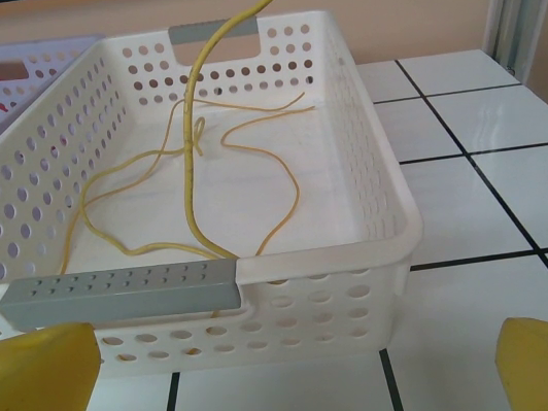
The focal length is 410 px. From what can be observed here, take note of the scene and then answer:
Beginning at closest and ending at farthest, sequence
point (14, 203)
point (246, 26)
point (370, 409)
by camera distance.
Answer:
point (370, 409) < point (14, 203) < point (246, 26)

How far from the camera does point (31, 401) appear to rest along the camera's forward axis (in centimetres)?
7.5

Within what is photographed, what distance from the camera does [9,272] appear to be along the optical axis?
0.222m

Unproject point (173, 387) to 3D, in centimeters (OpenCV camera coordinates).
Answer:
(-4.7, 8.5, 19.3)

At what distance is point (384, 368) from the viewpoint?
0.610ft

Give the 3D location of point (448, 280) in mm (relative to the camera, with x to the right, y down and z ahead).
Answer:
(94, 40, 217)

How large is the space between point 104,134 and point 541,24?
0.447m

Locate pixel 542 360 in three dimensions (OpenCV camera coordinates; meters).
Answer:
(0.052, 0.030, 0.077)

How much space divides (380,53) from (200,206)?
0.998 ft

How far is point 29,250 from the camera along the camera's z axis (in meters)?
0.239

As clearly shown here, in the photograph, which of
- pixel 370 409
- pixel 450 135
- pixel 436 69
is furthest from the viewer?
pixel 436 69

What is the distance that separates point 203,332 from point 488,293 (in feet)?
0.478

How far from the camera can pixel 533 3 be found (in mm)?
405

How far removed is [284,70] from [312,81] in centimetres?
2.9

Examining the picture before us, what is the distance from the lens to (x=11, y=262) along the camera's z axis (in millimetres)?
225

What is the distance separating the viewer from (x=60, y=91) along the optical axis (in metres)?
0.291

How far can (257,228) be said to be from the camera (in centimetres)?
26.5

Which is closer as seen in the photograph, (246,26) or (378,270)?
(378,270)

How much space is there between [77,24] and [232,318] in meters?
0.407

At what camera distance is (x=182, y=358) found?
0.187 m

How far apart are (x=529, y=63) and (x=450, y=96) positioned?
144 millimetres

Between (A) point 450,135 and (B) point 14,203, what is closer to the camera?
(B) point 14,203
